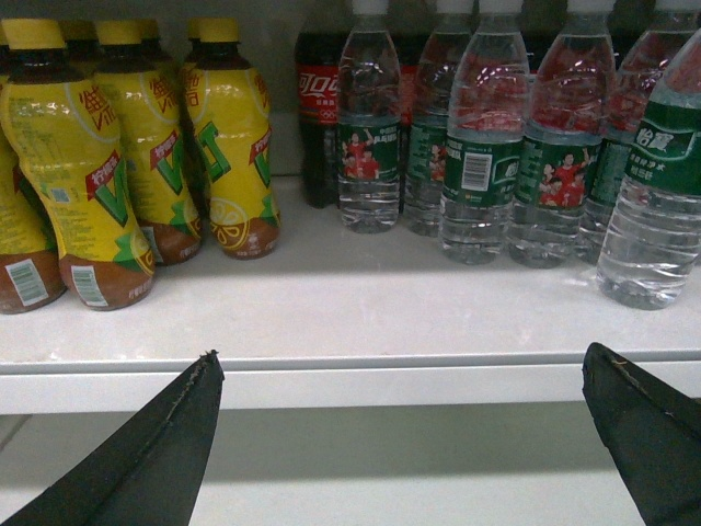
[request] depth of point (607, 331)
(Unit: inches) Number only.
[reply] 13.0
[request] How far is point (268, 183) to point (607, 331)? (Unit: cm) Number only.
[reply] 31.0
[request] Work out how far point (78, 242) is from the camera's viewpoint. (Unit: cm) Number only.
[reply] 32.0
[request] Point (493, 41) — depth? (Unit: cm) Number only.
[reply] 33.4
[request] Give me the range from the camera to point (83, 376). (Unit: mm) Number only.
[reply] 300
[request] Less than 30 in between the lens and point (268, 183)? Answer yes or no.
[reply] Yes
